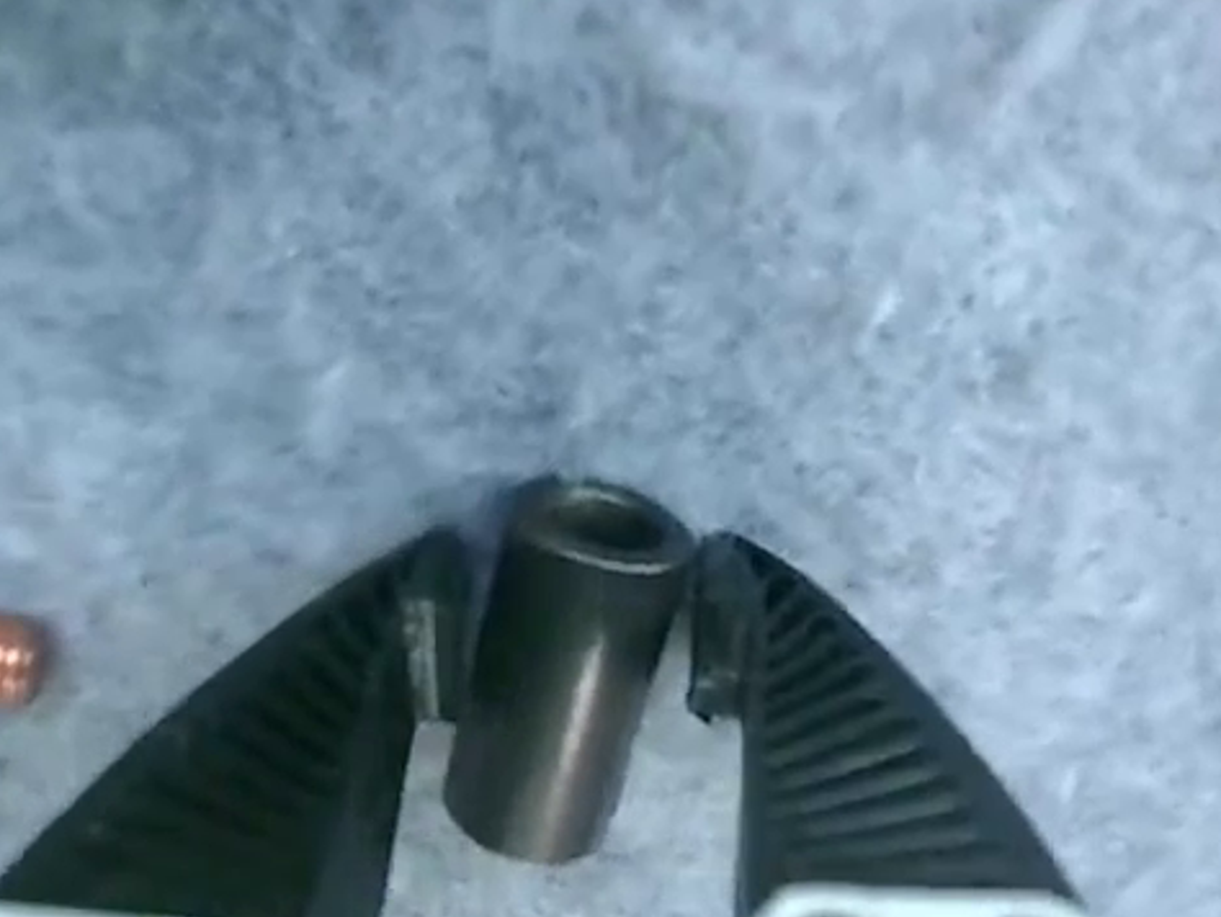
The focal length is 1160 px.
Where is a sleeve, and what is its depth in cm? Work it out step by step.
Pixel: (555, 707)
Edge pixels: (522, 859), (614, 484)
Size in the image = √((614 - 522)² + (859 - 484)²) = 386 px
True size ≈ 3.9 cm
Depth = focal length · true size / size in the image = 1160 · 3.9 / 386 = 11.7 cm
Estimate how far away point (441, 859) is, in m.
0.14
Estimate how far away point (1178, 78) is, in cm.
10.9
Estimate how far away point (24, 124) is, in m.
0.11
